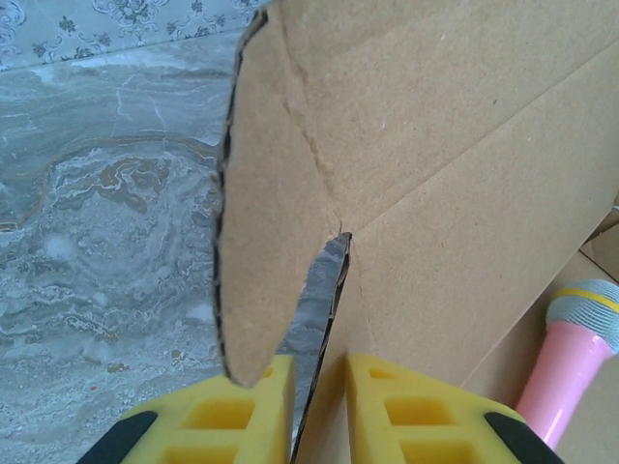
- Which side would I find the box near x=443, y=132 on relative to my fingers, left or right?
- right
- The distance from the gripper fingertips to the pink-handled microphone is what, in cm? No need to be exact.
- 22 cm
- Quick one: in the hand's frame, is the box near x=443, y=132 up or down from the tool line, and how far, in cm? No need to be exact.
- 5 cm up
